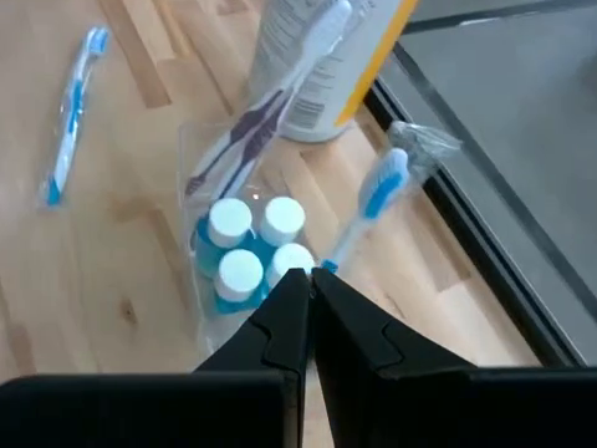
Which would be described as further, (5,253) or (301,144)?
(301,144)

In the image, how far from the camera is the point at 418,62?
1834 mm

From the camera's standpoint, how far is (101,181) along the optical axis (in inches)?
11.96

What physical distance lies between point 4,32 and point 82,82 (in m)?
0.089

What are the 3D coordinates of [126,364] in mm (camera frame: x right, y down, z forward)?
(-111, 90, 255)

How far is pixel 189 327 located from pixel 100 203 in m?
0.116

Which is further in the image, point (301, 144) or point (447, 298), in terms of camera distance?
point (301, 144)

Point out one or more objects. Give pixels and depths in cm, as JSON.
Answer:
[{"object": "wrapped toothbrush", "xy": [383, 187], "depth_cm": 16.4}]

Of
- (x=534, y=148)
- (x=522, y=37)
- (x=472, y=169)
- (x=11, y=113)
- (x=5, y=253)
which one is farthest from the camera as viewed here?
(x=522, y=37)

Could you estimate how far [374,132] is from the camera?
40.2 cm

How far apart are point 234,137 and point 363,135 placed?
17.8 centimetres

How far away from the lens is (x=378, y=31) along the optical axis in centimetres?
26.4

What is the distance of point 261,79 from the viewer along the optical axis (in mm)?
338

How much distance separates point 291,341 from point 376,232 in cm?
29.2

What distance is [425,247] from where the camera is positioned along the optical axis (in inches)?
14.10

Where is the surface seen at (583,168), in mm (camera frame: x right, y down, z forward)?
(1245, -242, 1823)

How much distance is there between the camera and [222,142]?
0.859ft

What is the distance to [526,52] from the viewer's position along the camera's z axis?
2.097m
